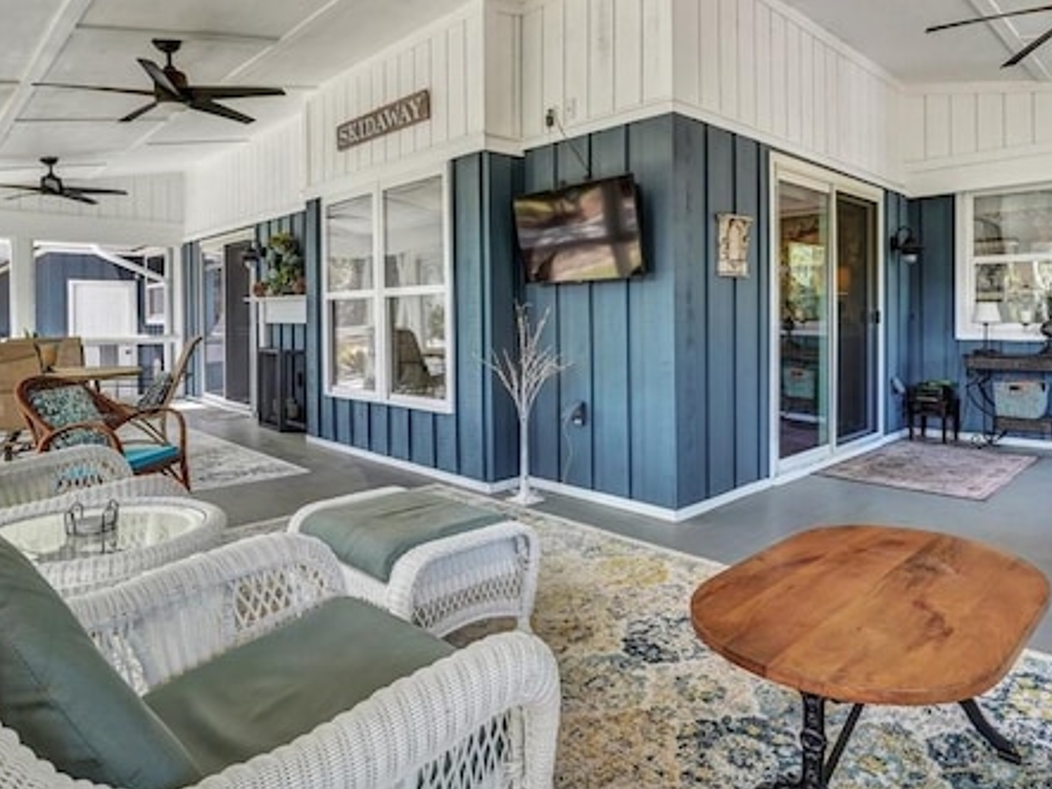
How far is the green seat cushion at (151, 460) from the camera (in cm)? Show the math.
Edge pixels: (123, 456), (181, 456)
Physical span: about 30.5 cm
Span in pixels = 181 - 123 = 58 px
Focal length: about 710 px
Depth = focal length * physical span / span in pixels = 710 * 30.5 / 58 = 373.4 cm
